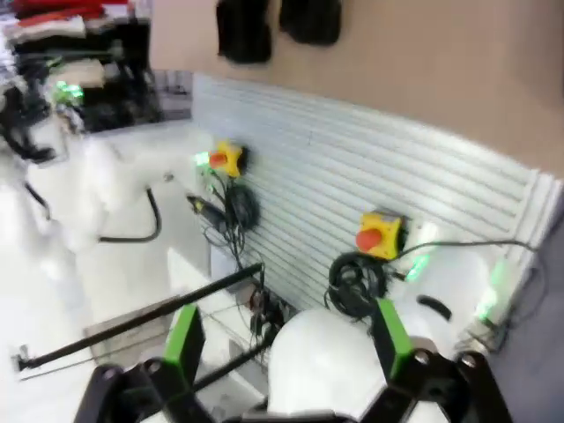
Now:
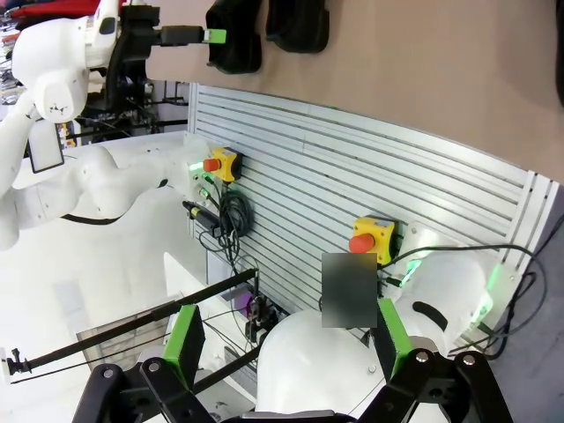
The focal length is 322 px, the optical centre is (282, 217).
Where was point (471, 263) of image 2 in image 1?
[476, 258]
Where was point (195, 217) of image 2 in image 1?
[200, 212]
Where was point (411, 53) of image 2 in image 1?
[419, 52]
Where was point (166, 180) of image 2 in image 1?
[171, 175]
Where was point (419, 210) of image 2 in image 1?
[425, 206]
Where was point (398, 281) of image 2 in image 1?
[403, 276]
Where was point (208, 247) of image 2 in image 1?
[213, 242]
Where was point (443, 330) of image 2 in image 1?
[448, 323]
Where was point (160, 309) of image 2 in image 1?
[165, 305]
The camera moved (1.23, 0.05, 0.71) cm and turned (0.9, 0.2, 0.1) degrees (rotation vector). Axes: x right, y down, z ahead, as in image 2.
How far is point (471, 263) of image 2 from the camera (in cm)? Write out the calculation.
Same point in image 1: (476, 258)
Lens distortion: too large to triangulate
Depth by eye ≈ 49.5 cm
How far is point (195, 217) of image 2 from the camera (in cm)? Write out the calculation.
Same point in image 1: (200, 212)
Lens distortion: small
Corrected for the turn = (200, 212) rotated by (-0.9, -0.2, -0.1) degrees = (199, 217)
Shift in x = 199 - 195 = 4 px, too small to triangulate
Depth by eye ≈ 111.6 cm
